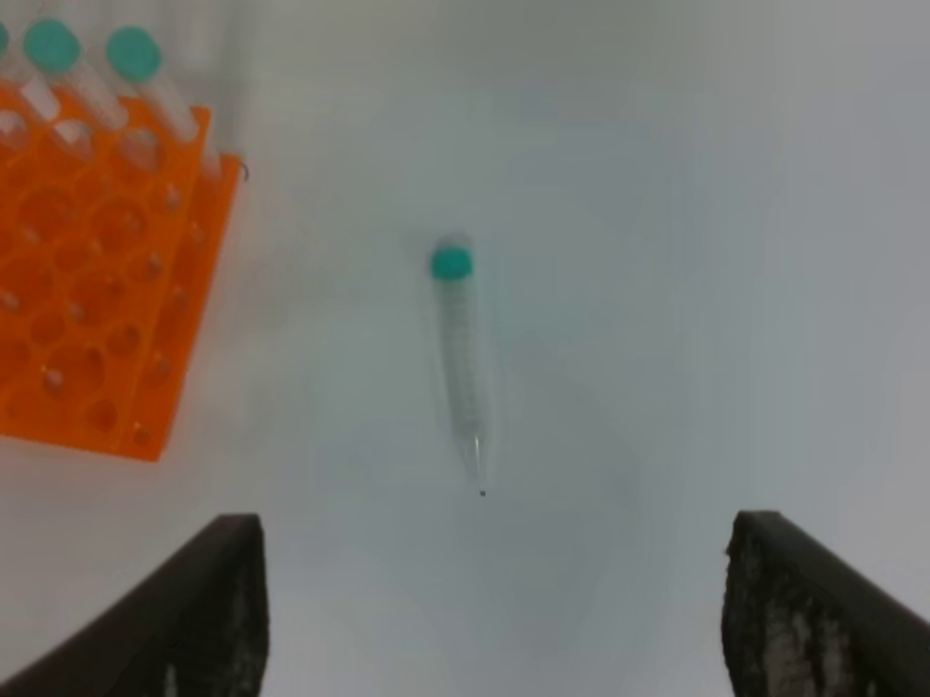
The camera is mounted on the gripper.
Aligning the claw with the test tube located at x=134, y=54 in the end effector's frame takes 143 millimetres to the left and 48 millimetres up.
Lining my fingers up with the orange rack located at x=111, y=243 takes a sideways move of 173 millimetres to the left.
